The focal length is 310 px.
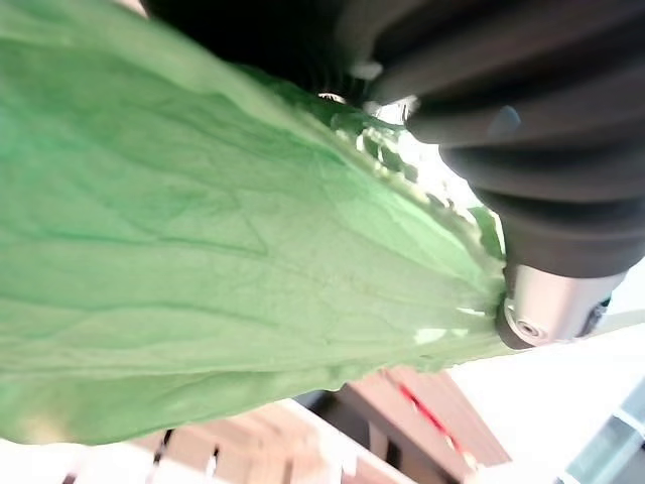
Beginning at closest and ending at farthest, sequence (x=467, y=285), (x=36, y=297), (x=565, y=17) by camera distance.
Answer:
(x=565, y=17) → (x=36, y=297) → (x=467, y=285)

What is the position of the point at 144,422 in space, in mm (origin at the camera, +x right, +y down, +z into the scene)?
(-54, 47, 92)

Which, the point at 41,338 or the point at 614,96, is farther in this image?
the point at 41,338

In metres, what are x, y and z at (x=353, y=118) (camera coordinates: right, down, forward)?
(0.006, -0.036, 0.081)

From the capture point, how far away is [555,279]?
0.074 metres

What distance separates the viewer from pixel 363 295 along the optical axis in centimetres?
9.1

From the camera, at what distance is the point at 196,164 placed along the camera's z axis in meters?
0.068

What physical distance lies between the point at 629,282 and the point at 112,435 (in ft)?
0.684

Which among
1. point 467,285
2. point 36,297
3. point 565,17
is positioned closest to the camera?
point 565,17

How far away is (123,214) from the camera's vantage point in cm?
6.6

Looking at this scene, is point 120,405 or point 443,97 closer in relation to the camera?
point 443,97

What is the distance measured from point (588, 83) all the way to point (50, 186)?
87 millimetres

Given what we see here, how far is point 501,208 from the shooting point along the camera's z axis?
0.064 meters

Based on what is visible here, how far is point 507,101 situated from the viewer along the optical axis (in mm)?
45

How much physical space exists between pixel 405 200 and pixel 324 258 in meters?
0.029

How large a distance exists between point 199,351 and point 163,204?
3.9cm

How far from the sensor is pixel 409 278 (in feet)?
0.298

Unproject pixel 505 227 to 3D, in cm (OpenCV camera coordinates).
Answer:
(3.8, -0.7, 6.8)

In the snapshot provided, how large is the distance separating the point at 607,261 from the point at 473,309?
1.66 inches

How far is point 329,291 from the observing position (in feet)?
0.284

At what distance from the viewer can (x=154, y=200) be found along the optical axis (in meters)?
0.067

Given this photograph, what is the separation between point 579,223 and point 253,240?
0.064 metres

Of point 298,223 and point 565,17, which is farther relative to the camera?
point 298,223
